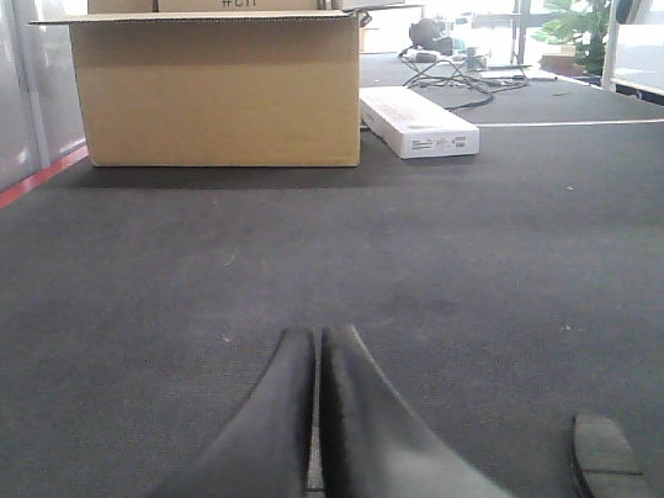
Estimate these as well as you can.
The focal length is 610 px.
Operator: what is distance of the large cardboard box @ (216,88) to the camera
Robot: 96.2 centimetres
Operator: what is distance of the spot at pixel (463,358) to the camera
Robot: 47.2 centimetres
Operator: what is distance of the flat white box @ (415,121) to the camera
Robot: 113.1 centimetres
